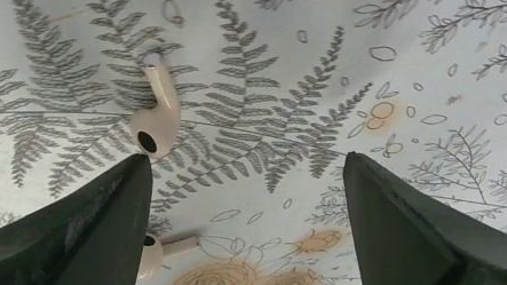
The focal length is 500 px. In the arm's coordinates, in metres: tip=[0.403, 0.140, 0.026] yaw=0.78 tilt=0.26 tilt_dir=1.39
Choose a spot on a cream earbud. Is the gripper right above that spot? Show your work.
Cream earbud: at (155, 124)
Where the gripper would land: (233, 116)
Offset right in the picture ≈ -0.025 m
Offset up in the picture ≈ 0.006 m
Picture right, in the arm's axes = (cos(yaw), sin(yaw)) = (cos(0.78), sin(0.78)) = (0.711, 0.703)
Picture up, in the arm's axes = (-sin(yaw), cos(yaw)) = (-0.703, 0.711)
Move = offset right · picture right + offset up · picture up = -0.025 · (0.711, 0.703) + 0.006 · (-0.703, 0.711) = (-0.022, -0.013) m
Goal = tip + move = (0.403, 0.140) + (-0.022, -0.013) = (0.381, 0.127) m
Length of the move = √((-0.022)² + (-0.013)²) = 0.026 m
Lined up (within 0.02 m)? 0.026 ≥ 0.02, so no
